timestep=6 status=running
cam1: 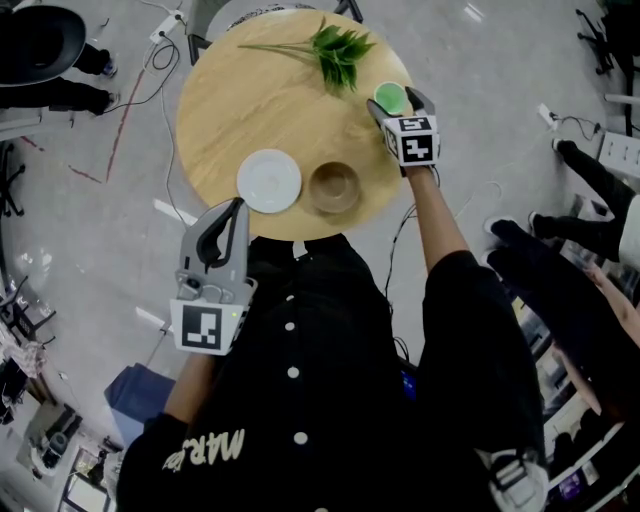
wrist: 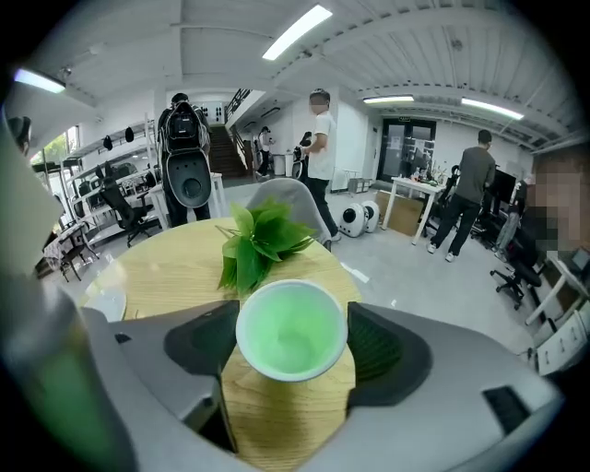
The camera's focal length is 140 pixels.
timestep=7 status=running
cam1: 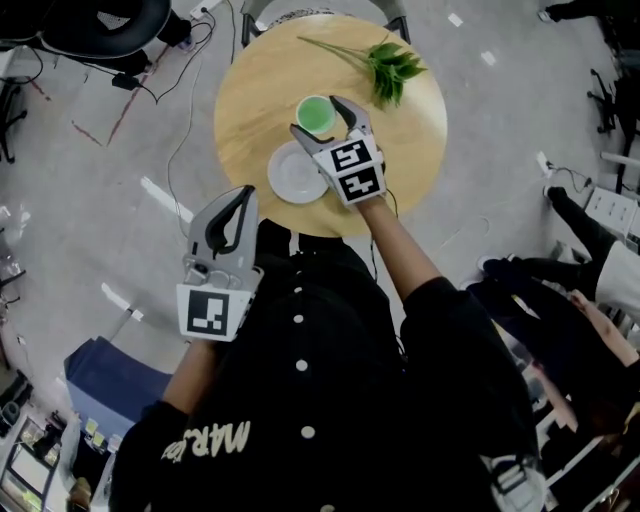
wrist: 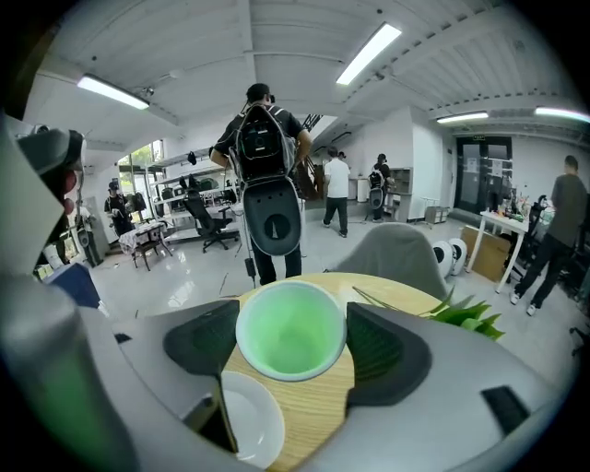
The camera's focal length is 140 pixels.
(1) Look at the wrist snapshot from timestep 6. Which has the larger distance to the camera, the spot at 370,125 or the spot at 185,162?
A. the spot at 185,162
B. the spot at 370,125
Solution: B
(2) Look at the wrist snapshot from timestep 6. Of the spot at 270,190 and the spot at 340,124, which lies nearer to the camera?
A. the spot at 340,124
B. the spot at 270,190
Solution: B
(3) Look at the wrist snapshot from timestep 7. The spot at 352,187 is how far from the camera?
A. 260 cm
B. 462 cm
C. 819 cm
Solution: B
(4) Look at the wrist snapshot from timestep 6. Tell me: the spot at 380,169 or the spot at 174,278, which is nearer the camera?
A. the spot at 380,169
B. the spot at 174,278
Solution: B
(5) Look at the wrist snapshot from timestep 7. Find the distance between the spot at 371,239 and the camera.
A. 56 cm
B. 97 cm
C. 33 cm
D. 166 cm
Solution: A
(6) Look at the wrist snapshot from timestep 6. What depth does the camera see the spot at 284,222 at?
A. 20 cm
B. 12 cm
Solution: A
